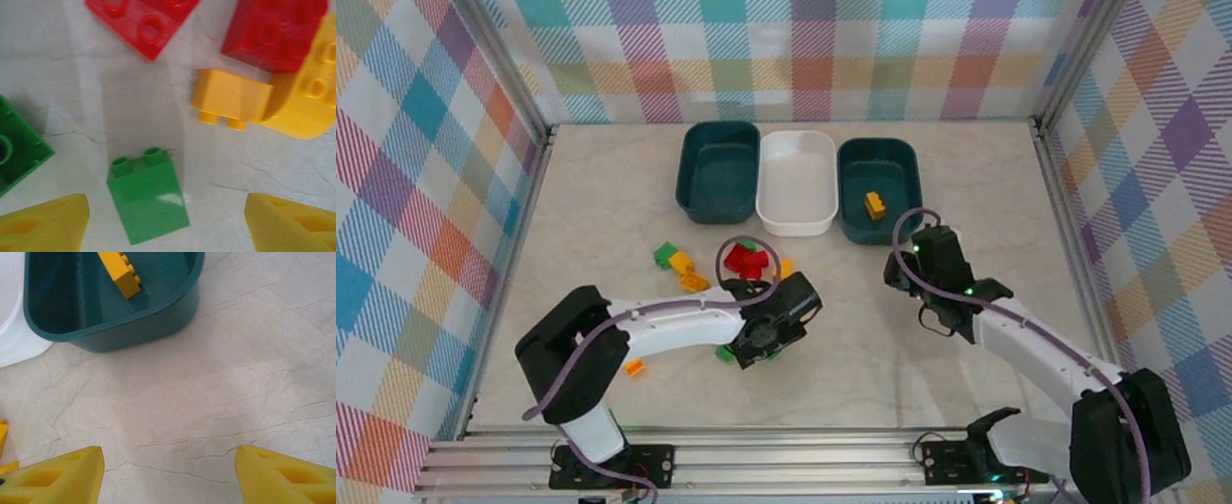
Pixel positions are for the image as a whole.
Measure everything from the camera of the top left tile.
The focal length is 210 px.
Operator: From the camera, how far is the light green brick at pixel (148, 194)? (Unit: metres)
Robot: about 0.096m
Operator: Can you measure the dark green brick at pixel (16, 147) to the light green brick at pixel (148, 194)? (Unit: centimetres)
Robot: about 6.1cm
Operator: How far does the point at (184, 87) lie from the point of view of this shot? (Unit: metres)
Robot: about 0.103m
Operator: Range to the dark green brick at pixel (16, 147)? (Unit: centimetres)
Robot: about 8.6cm
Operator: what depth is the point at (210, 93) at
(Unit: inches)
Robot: about 3.6in
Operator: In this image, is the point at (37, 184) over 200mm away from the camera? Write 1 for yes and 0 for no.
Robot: 0
